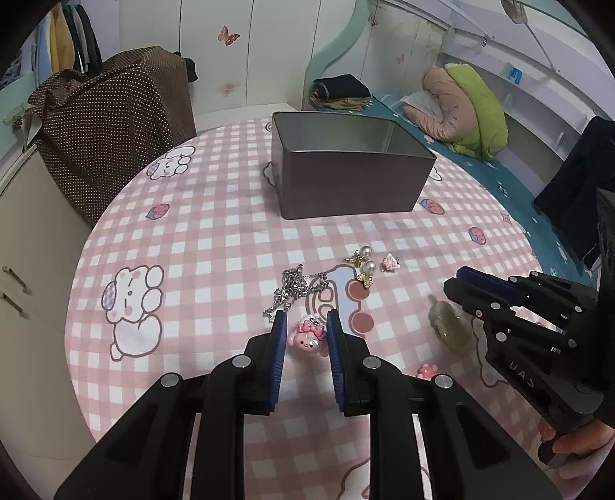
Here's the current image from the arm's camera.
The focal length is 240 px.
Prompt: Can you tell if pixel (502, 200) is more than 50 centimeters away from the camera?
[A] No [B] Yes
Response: [B] Yes

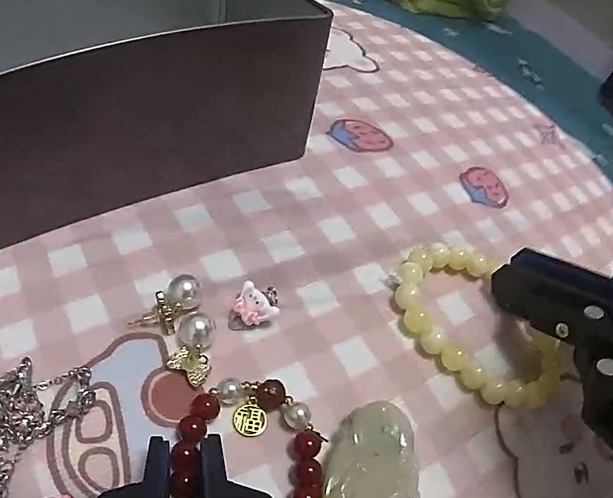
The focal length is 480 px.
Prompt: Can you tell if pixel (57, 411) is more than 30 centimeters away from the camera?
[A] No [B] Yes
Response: [A] No

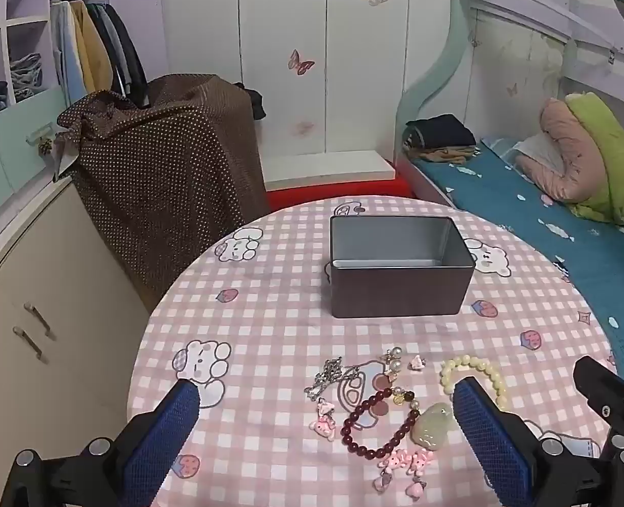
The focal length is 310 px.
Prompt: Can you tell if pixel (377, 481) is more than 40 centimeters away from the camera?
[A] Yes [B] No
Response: [B] No

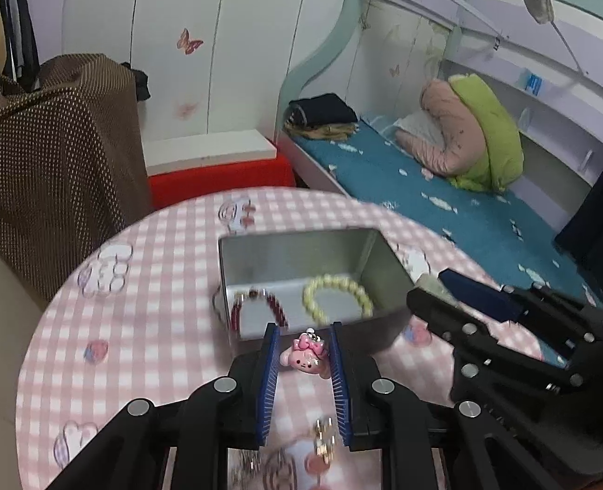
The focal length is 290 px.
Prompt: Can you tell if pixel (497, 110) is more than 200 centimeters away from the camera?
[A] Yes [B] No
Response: [B] No

